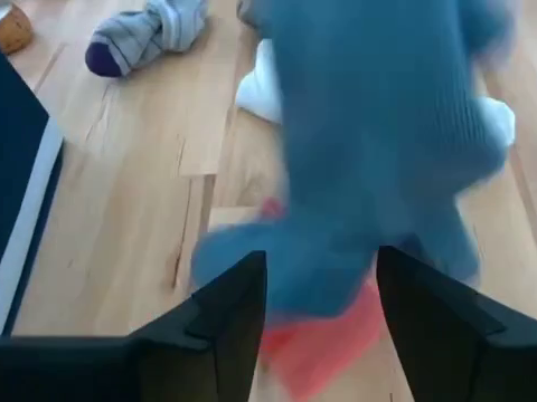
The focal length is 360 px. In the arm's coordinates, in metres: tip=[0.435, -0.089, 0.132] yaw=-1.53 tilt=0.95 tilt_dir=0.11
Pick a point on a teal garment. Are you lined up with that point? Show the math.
Teal garment: pixel (391, 145)
Going straight down, the gripper lands at: (327, 281)
Offset right in the image ≈ 0.019 m
Offset up in the image ≈ 0.019 m
Image right, in the arm's axes = (cos(yaw), sin(yaw)) = (cos(-1.53), sin(-1.53)) = (0.041, -0.999)
Image up, in the arm's axes = (-sin(yaw), cos(yaw)) = (0.999, 0.041)
Move = offset right × image right + offset up × image up = 0.019 × (0.041, -0.999) + 0.019 × (0.999, 0.041) = (0.020, -0.018) m
Goal = tip + move = (0.435, -0.089) + (0.020, -0.018) = (0.455, -0.107) m
Length of the move = √(0.020² + (-0.018)²) = 0.027 m
Lined up (within 0.02 m)? 0.027 ≥ 0.02, so no
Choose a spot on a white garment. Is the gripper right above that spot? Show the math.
White garment: pixel (258, 89)
Going straight down, the gripper lands at: (327, 281)
Offset right in the image ≈ -0.047 m
Offset up in the image ≈ 0.198 m
Image right, in the arm's axes = (cos(yaw), sin(yaw)) = (cos(-1.53), sin(-1.53)) = (0.041, -0.999)
Image up, in the arm's axes = (-sin(yaw), cos(yaw)) = (0.999, 0.041)
Move = offset right × image right + offset up × image up = -0.047 × (0.041, -0.999) + 0.198 × (0.999, 0.041) = (0.196, 0.055) m
Goal = tip + move = (0.435, -0.089) + (0.196, 0.055) = (0.631, -0.034) m
Length of the move = √(0.196² + 0.055²) = 0.204 m
Lined up (within 0.02 m)? 0.204 ≥ 0.02, so no
